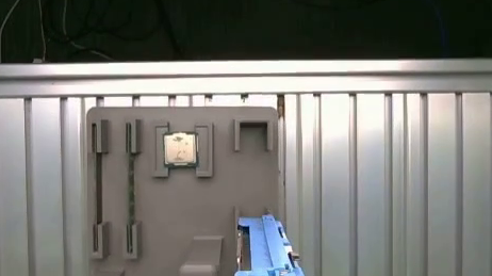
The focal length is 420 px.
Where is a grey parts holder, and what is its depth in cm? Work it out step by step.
Position in the image: (175, 174)
Endpoints: (87, 210), (278, 208)
Span in pixels = √((278 - 87)² + (210 - 208)²) = 191 px
True span ≈ 20.4 cm
Distance = focal length · true span / span in pixels = 420 · 20.4 / 191 = 44.9 cm
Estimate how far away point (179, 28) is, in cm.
128.8
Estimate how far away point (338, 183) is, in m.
0.470
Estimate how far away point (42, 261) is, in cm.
46.7
